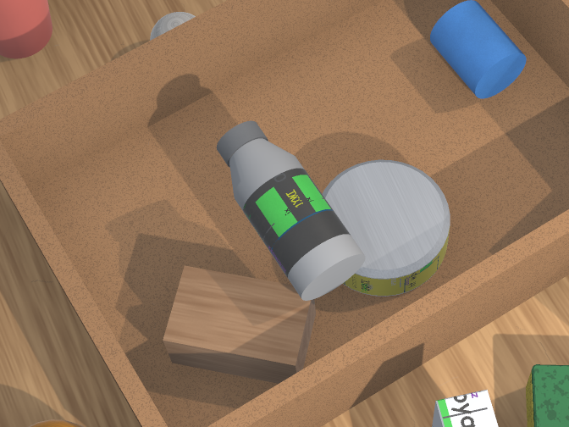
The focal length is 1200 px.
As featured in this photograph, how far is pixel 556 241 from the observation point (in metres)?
0.708

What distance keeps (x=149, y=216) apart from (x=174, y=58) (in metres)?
0.107

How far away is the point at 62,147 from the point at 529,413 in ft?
1.145

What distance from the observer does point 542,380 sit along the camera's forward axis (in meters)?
0.704

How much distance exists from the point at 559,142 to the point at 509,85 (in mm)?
55

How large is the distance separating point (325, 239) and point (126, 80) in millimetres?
185

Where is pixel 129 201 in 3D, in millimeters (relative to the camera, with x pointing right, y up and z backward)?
(-105, 8, -817)

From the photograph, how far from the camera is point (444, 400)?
25.65 inches

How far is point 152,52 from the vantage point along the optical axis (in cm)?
78.5

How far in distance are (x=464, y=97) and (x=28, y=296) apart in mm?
327

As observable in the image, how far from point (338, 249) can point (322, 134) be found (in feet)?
0.498

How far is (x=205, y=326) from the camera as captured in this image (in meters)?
0.729

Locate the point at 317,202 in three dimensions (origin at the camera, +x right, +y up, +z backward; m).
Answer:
(0.019, 0.006, -0.715)

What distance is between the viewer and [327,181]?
0.814 metres

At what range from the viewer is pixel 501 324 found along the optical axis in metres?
0.761

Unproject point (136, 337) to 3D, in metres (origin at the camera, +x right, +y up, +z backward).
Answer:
(-0.095, -0.079, -0.770)

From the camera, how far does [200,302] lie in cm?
73.7

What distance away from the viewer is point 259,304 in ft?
2.406
